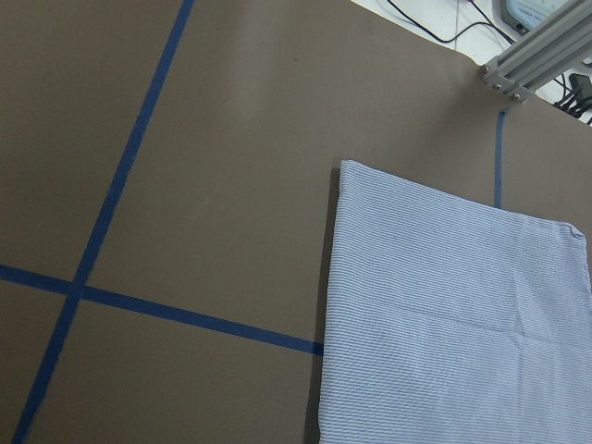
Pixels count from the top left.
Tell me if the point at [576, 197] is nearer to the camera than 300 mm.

Nope

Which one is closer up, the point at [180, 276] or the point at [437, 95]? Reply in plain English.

The point at [180, 276] is closer to the camera.

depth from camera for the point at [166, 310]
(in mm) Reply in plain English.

Estimated at 335 mm.

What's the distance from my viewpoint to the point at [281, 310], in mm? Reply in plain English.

Its depth is about 370 mm.

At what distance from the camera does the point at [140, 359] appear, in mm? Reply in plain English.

318 mm from the camera.

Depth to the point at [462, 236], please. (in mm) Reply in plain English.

It's 470 mm away.

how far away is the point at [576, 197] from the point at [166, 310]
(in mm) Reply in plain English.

The distance is about 535 mm.

